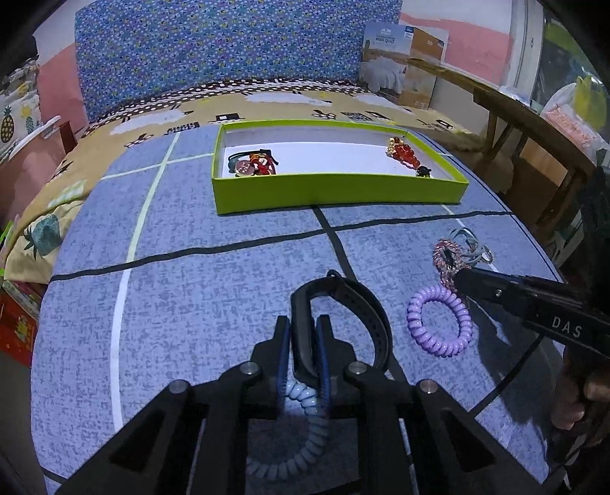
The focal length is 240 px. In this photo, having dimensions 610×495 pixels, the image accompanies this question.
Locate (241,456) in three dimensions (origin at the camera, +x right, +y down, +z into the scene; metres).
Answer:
(-0.016, 0.052, 0.045)

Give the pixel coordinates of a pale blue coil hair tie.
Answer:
(305,426)

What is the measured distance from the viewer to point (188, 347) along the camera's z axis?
0.366 ft

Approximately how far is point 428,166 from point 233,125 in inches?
10.68

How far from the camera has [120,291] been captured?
12.5 cm

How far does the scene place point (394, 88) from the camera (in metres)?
0.95

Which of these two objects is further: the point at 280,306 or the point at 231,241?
the point at 231,241

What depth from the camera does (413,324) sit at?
0.417 feet

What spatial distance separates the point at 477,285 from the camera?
5.10 inches

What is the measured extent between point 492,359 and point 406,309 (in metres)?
0.08

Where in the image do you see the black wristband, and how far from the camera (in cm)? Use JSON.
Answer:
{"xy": [354, 304], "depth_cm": 13.4}

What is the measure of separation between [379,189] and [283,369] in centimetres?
17.4

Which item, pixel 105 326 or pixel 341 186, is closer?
pixel 105 326

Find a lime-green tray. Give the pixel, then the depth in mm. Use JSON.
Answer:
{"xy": [335, 190], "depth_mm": 189}

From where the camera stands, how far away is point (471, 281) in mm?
134

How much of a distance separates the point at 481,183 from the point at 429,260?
0.28 meters

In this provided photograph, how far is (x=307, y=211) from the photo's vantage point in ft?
0.63

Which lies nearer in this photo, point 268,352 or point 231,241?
point 268,352

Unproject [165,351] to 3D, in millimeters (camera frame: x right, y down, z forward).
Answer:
(-76, 50, 107)

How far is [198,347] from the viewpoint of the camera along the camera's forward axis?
112mm
